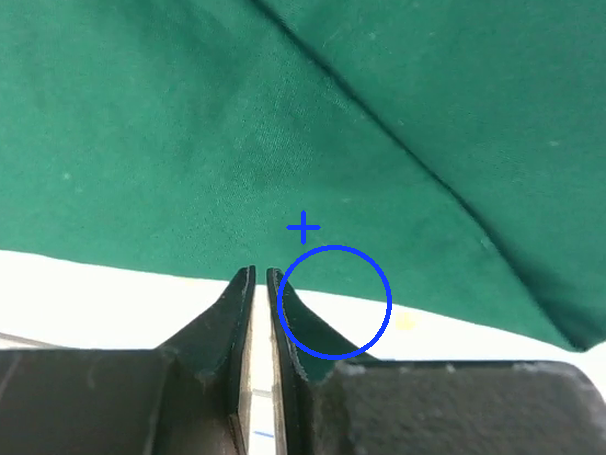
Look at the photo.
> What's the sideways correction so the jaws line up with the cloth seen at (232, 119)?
1.0 centimetres to the left
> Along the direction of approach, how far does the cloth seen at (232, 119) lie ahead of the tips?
5.1 centimetres
